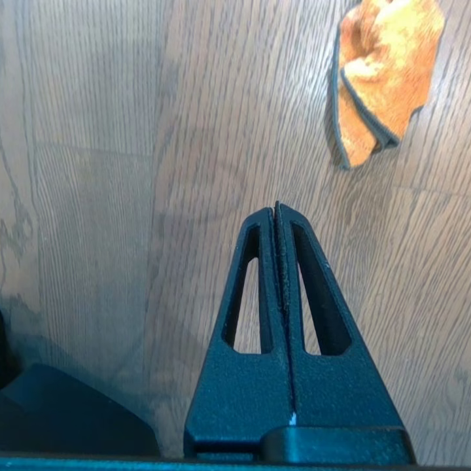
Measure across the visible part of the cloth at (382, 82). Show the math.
Actual size ≈ 9.0 cm
Opposite edges: (330, 73), (430, 91)
Size in pixels = √((430 - 330)² + (91 - 73)²) = 102 px
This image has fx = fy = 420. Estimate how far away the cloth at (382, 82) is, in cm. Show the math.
Depth = focal length × actual size / size in pixels = 420 × 9.0 / 102 = 37.1 cm
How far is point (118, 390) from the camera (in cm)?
54.2
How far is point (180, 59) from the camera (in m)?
0.407
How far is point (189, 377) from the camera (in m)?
0.529
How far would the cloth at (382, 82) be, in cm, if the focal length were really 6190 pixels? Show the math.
Depth = focal length × actual size / size in pixels = 6190 × 9.0 / 102 = 546.2 cm
